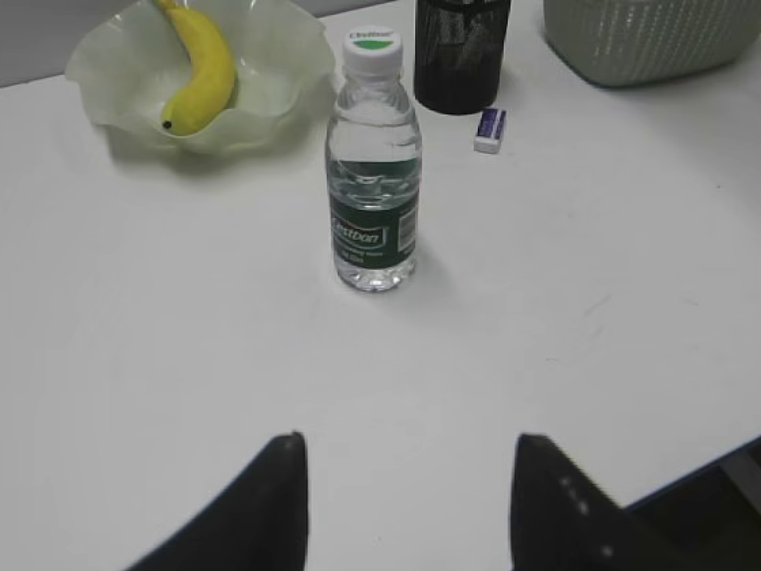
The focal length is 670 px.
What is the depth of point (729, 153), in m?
0.56
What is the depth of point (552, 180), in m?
0.54
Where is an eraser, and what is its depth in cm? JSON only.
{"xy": [489, 136], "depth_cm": 55.8}
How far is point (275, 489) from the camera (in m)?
0.10
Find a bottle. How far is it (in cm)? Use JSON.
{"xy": [373, 132], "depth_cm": 35.6}
